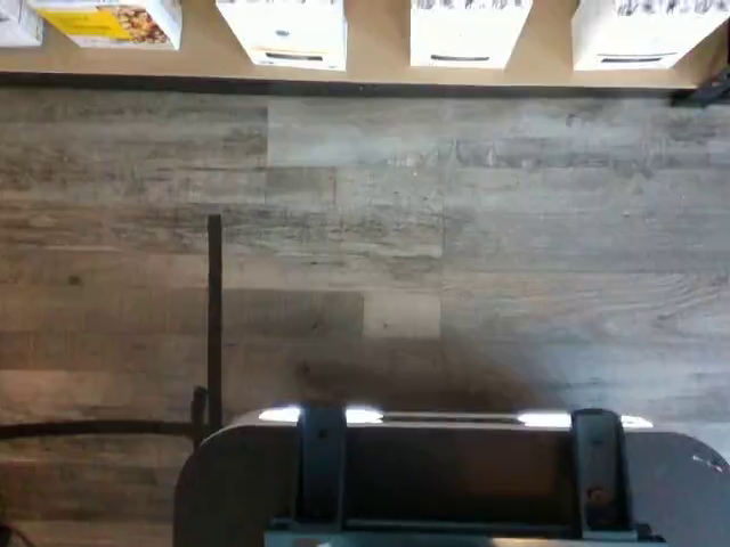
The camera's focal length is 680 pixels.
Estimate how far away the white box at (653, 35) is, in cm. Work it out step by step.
True size: about 15.6 cm
Edge pixels: (573, 35), (707, 35)
Size in pixels = 707 - 573 = 134 px
Depth = focal length * true size / size in pixels = 680 * 15.6 / 134 = 79.2 cm
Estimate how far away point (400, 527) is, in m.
0.561
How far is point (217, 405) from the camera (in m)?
0.953
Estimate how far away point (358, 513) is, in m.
0.609
